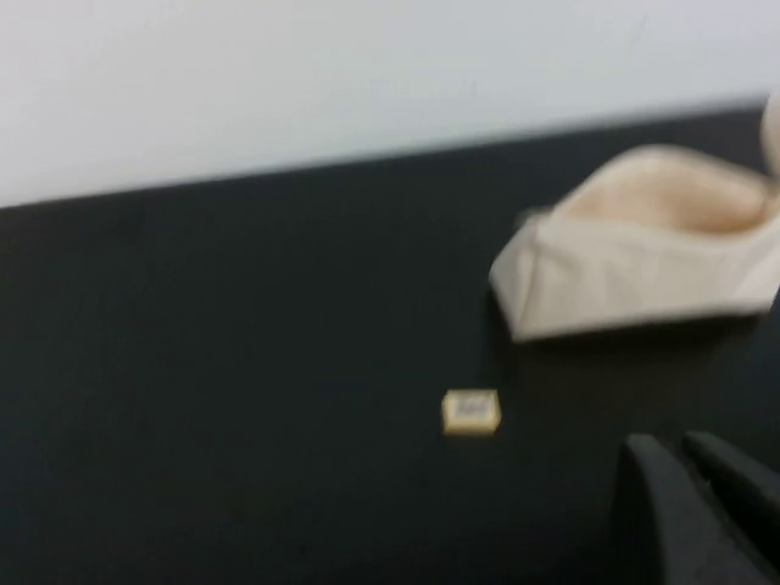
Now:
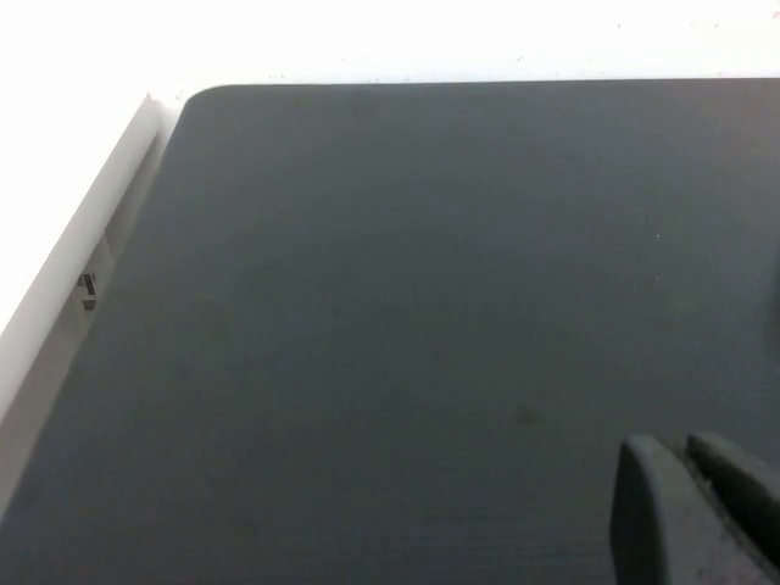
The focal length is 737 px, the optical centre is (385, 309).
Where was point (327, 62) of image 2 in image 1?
[70, 177]
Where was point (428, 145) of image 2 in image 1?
[176, 283]
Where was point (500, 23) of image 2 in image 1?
[227, 125]
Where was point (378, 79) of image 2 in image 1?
[123, 185]
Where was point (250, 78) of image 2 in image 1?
out of view
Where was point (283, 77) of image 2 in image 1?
[29, 196]
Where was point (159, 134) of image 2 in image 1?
out of view
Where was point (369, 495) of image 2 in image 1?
out of view
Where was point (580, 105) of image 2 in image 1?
[305, 208]
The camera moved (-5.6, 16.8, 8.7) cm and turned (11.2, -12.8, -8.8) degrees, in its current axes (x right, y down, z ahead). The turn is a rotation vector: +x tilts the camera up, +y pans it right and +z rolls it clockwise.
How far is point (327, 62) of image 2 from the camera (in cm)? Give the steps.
Match in image 1: (70, 177)
Lens distortion: small
Corrected for the turn = (70, 177) rotated by (-11.2, 12.8, 8.8) degrees = (265, 295)
Disparity in y = 295 − 62 = 233 px
Pixels from centre = 295 − 309 = -14 px
Depth = (focal length × move down − pixels from centre × move ahead) ÷ disparity = (737 × 16.8 − (-14) × 8.7) ÷ 233 = (12381.6 − (-121.8)) ÷ 233 = 12503.4 ÷ 233 = 53.7 cm
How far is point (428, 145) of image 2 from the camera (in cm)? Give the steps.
Match in image 1: (176, 283)
Lens distortion: small
Corrected for the turn = (176, 283) rotated by (-11.2, 12.8, 8.8) degrees = (340, 408)
Disparity in y = 408 − 145 = 263 px
Pixels from centre = 408 − 309 = 99 px
Depth = (focal length × move down − pixels from centre × move ahead) ÷ disparity = (737 × 16.8 − 99 × 8.7) ÷ 263 = (12381.6 − 861.3) ÷ 263 = 11520.3 ÷ 263 = 43.8 cm
